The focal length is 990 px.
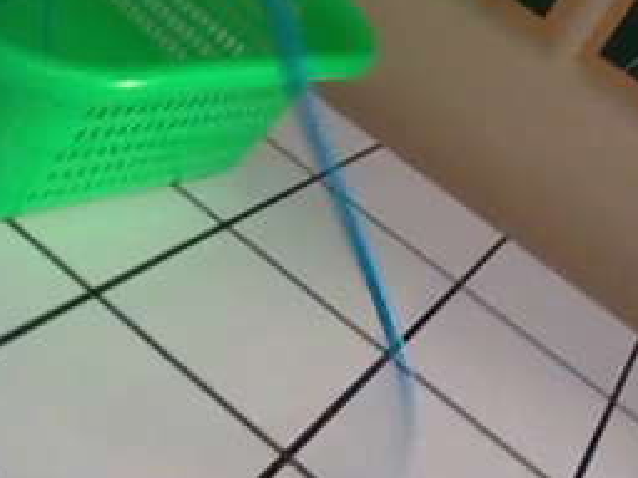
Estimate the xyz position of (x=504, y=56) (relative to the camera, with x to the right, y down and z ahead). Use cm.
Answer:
(12.5, -12.3, 66.2)

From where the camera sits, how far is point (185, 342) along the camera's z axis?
396 mm

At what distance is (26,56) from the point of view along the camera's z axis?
31.2 centimetres

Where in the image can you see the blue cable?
[285,33]

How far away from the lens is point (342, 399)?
41.6 centimetres

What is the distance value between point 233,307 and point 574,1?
1.116 ft

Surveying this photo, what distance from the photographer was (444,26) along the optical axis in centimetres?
67.5

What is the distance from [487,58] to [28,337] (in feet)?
1.354

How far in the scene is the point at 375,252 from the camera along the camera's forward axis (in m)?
0.527

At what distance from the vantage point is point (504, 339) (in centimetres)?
51.8

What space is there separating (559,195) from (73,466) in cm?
43.9

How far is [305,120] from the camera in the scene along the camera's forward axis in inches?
23.98

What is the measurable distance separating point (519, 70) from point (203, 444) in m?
0.399

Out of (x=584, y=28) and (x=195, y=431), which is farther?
(x=584, y=28)

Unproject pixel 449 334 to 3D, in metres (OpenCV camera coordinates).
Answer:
(0.065, 0.048, 0.497)

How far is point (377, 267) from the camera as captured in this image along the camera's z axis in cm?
51.4

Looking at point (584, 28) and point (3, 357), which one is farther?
point (584, 28)
